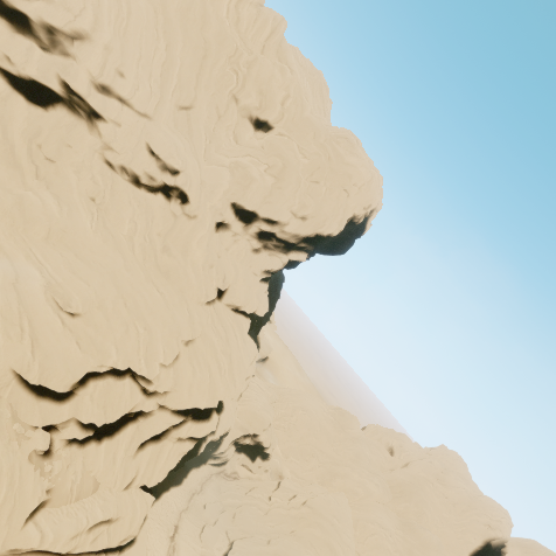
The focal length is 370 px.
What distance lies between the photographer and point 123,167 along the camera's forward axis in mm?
32021

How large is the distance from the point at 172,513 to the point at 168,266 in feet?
96.7

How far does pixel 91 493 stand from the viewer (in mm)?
26763

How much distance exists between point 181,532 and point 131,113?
42415 mm

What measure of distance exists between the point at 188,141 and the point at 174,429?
83.1 ft

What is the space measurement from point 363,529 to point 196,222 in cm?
6465

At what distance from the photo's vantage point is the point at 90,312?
85.0 ft

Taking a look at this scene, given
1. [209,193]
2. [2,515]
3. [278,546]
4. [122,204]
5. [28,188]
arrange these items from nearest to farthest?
[2,515] → [28,188] → [122,204] → [209,193] → [278,546]

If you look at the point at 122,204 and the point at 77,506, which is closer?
the point at 77,506

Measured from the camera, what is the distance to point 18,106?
29315mm

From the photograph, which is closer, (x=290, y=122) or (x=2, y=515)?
(x=2, y=515)

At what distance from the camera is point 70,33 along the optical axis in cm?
2808

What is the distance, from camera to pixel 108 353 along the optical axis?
2541 centimetres

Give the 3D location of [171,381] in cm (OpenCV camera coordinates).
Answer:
(-845, 823, 2884)

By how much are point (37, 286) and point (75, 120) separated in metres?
13.9

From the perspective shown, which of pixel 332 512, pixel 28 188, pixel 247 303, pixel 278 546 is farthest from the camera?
pixel 332 512

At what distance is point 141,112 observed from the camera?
3210cm

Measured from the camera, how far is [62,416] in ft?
80.0

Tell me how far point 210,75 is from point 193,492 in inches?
1896

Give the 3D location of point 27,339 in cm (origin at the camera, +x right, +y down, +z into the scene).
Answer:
(-1560, 388, 2295)

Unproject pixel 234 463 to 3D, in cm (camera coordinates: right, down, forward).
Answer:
(-716, 3030, 5843)

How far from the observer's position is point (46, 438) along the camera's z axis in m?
23.7

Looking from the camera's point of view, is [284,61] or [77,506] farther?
[284,61]
